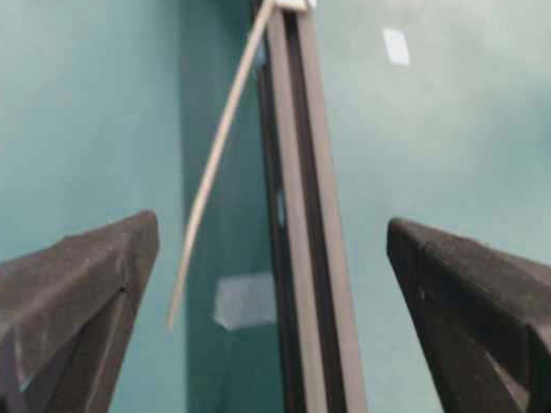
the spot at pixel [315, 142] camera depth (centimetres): 23.6
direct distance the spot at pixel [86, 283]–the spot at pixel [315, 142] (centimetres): 13.3
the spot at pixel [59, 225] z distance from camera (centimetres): 23.2
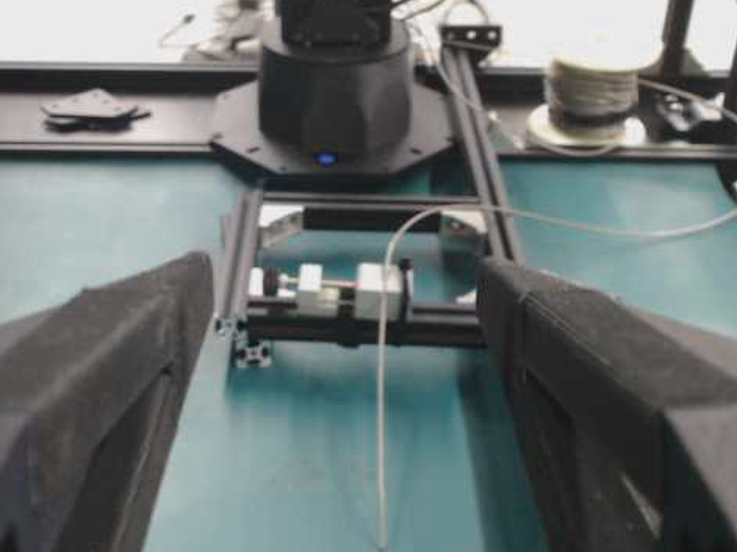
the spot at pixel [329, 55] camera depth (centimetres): 75.1
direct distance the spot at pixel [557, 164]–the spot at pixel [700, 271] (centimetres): 16.9
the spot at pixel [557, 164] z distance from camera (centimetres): 82.4
